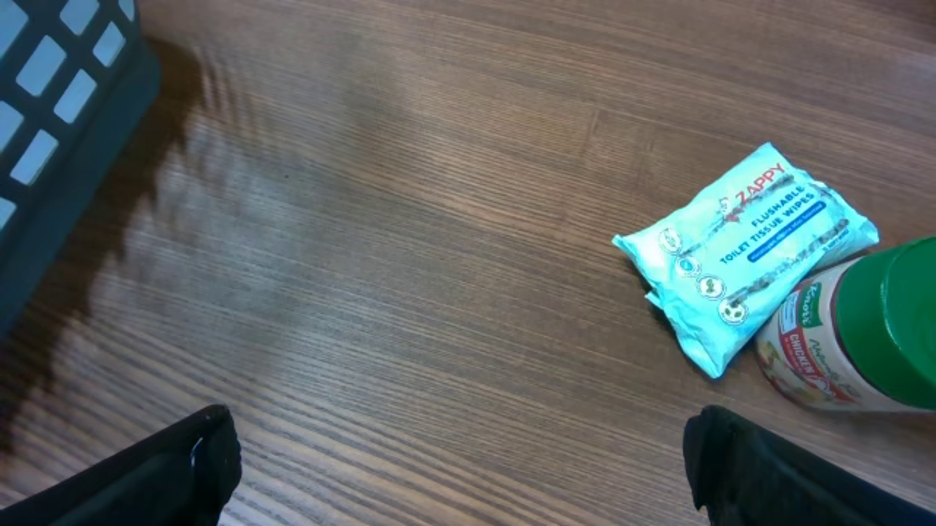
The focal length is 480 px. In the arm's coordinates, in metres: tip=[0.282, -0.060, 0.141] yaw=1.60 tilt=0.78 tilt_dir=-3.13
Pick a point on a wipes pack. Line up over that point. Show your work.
Wipes pack: at (768, 225)
Spot straight below the gripper: (460, 427)
Offset right in the picture ≈ 0.158 m
Offset up in the picture ≈ 0.099 m
Picture right, in the arm's axes = (cos(yaw), sin(yaw)) = (cos(1.60), sin(1.60)) = (-0.029, 1.000)
Picture up, in the arm's axes = (-sin(yaw), cos(yaw)) = (-1.000, -0.029)
Move = offset right × picture right + offset up × picture up = 0.158 × (-0.029, 1.000) + 0.099 × (-1.000, -0.029) = (-0.104, 0.155) m
New position = tip + move = (0.282, -0.060) + (-0.104, 0.155) = (0.178, 0.095) m
Distance to move = √((-0.104)² + 0.155²) = 0.187 m
Lined up before the move (within 0.02 m)? 0.187 ≥ 0.02, so no
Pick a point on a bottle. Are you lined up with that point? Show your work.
Bottle: at (846, 341)
Spot straight below the gripper: (460, 427)
Offset right in the picture ≈ 0.156 m
Offset up in the picture ≈ 0.034 m
Picture right, in the arm's axes = (cos(yaw), sin(yaw)) = (cos(1.60), sin(1.60)) = (-0.029, 1.000)
Picture up, in the arm's axes = (-sin(yaw), cos(yaw)) = (-1.000, -0.029)
Move = offset right × picture right + offset up × picture up = 0.156 × (-0.029, 1.000) + 0.034 × (-1.000, -0.029) = (-0.039, 0.155) m
New position = tip + move = (0.282, -0.060) + (-0.039, 0.155) = (0.243, 0.095) m
Distance to move = √((-0.039)² + 0.155²) = 0.160 m
Lined up (within 0.02 m)? 0.160 ≥ 0.02, so no
